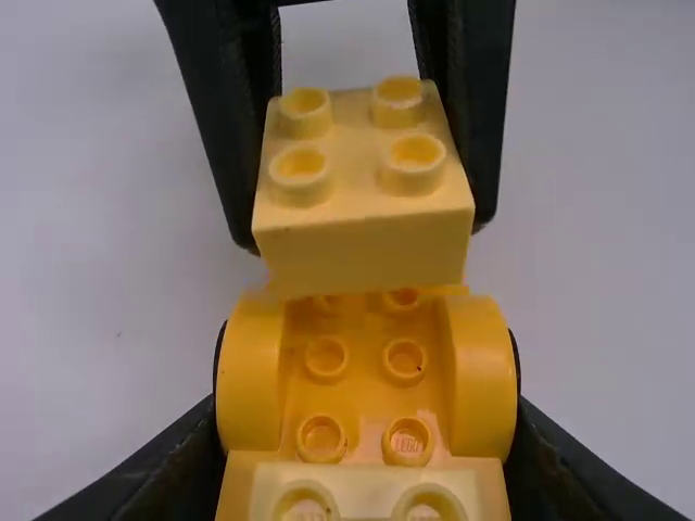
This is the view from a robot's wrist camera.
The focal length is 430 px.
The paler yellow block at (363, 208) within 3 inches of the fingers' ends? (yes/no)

yes

